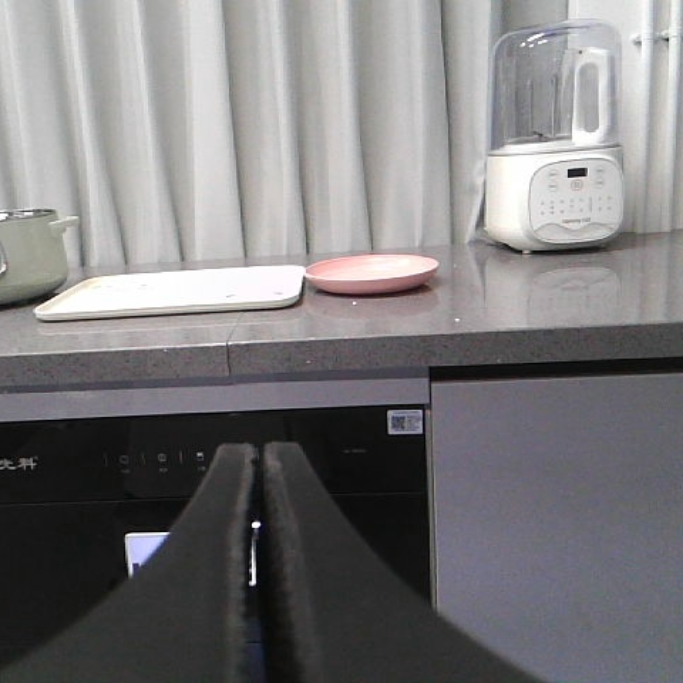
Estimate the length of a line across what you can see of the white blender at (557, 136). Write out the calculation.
Real size ~ 21.7 cm
Opposite edges: (490, 136), (618, 136)
Size in pixels = 618 - 490 = 128 px
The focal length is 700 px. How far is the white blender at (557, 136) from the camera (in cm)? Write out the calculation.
Distance = focal length * real size / size in pixels = 700 * 21.7 / 128 = 118.7 cm
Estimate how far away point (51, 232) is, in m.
1.137
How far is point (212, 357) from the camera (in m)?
0.816
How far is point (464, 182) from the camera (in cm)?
137.4
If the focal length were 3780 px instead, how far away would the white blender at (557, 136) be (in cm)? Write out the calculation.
Distance = focal length * real size / size in pixels = 3780 * 21.7 / 128 = 640.8 cm
